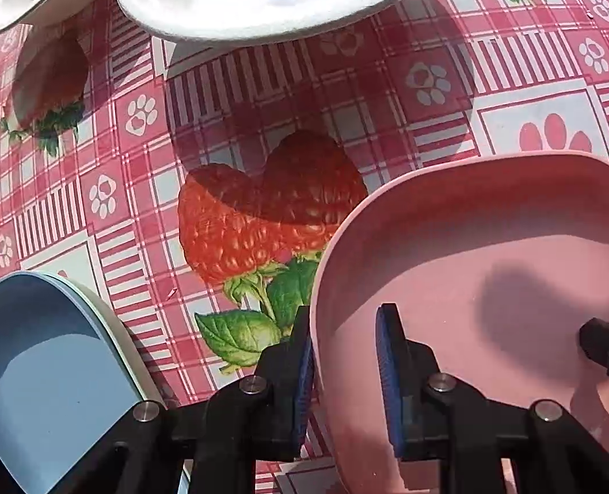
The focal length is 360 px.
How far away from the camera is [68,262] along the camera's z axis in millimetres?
159

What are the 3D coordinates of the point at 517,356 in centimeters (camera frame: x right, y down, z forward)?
(8.2, 4.5, 11.6)

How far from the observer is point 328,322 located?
0.388 ft

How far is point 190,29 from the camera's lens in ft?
0.299

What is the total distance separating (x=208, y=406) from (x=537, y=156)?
0.117 m

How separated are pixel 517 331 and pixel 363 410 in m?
0.067

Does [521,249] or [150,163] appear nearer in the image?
[521,249]

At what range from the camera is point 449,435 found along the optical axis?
0.061 meters

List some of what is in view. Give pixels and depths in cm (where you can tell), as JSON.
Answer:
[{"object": "paler plate", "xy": [122, 336], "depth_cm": 13.4}, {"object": "blue plate", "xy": [43, 376]}, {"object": "pink square plate", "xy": [498, 272], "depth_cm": 11.9}]

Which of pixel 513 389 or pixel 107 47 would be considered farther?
pixel 107 47

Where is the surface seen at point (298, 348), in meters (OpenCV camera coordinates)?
(-0.002, 0.029, 0.097)

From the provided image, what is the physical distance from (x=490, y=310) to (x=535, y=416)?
6.6 centimetres

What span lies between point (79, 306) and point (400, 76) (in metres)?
0.162

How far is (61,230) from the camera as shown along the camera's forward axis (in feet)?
0.521

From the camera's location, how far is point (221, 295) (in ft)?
0.478

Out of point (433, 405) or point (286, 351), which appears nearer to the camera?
point (433, 405)

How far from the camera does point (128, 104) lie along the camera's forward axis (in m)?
0.150

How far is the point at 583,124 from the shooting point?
0.391ft
